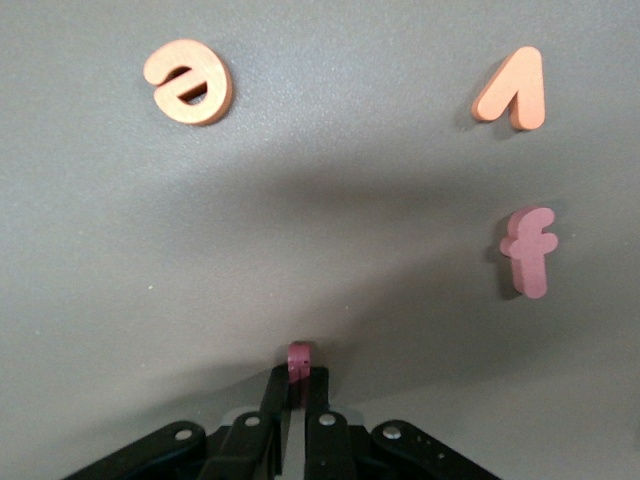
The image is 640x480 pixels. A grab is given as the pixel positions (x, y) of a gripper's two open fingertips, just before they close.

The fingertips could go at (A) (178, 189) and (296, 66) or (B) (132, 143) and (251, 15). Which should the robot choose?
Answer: B

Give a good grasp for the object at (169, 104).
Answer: [[166, 151], [224, 16]]

